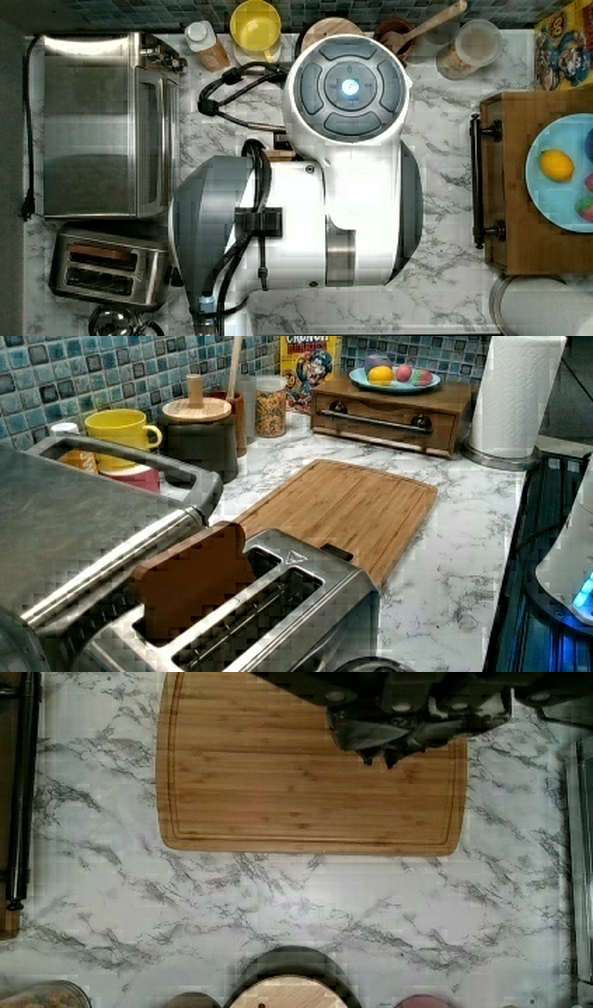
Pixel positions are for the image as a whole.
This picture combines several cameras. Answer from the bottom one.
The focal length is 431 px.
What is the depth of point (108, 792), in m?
0.599
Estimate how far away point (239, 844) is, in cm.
57.8
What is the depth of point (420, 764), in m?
0.591
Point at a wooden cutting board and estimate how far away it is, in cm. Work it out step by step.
Location: (280, 777)
Edges: (157, 760), (466, 767)
Apparent span = sqrt((466 - 157)**2 + (767 - 760)**2) = 309 px
Physical span ~ 42.1 cm
Depth = focal length * physical span / apparent span = 431 * 42.1 / 309 = 58.7 cm
